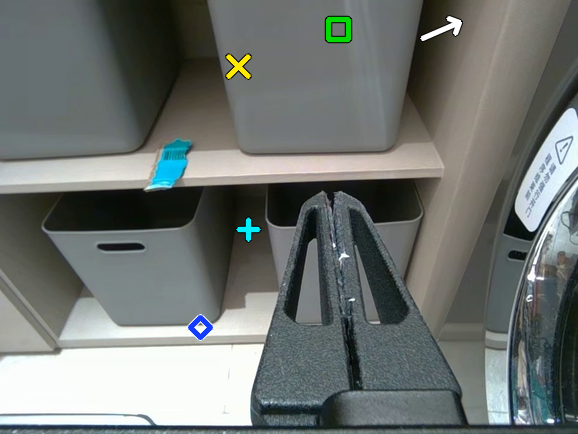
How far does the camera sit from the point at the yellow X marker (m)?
about 0.477 m
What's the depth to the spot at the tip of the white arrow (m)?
about 0.460 m
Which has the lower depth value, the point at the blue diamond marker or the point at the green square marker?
the point at the green square marker
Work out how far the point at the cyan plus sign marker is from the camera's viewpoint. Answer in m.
about 1.005 m
